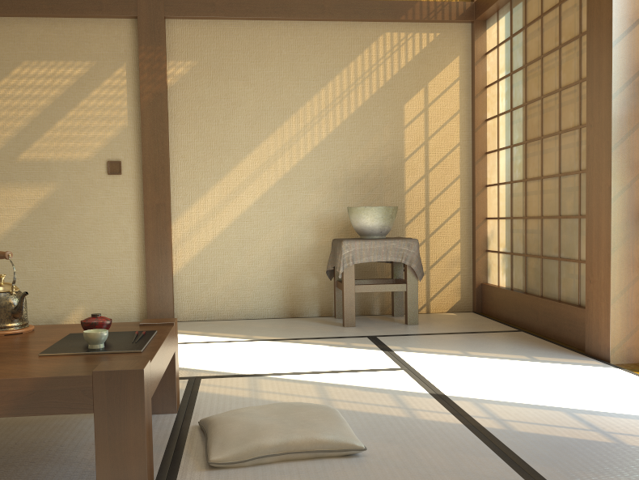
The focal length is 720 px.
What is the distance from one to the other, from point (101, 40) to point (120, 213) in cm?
125

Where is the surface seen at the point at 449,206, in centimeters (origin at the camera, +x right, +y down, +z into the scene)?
(101, -26, 559)

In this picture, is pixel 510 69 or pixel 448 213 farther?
pixel 448 213

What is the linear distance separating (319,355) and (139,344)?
5.65 feet

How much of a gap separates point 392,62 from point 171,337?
3.56 metres

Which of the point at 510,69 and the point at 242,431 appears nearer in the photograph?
the point at 242,431

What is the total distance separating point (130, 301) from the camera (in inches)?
210

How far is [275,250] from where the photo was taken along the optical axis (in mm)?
5446

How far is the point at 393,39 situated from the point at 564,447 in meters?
3.94

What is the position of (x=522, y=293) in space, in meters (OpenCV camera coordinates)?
(1.35, 0.36, 4.75)

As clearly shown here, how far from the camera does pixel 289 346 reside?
414 cm

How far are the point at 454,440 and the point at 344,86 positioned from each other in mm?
3652

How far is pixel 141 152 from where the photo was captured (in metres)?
5.33

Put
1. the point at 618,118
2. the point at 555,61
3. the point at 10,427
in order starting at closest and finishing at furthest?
the point at 10,427 → the point at 618,118 → the point at 555,61

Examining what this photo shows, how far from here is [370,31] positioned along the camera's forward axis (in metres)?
5.49

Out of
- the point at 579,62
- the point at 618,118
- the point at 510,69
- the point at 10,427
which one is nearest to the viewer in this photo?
the point at 10,427

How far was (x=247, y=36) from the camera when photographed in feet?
17.7

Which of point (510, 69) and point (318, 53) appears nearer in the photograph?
point (510, 69)

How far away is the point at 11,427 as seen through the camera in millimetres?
2569

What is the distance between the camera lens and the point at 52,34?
5238mm

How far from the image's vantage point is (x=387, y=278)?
5.35 meters

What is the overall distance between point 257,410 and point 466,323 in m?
2.78

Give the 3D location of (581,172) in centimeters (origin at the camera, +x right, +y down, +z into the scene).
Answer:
(146, -37, 398)
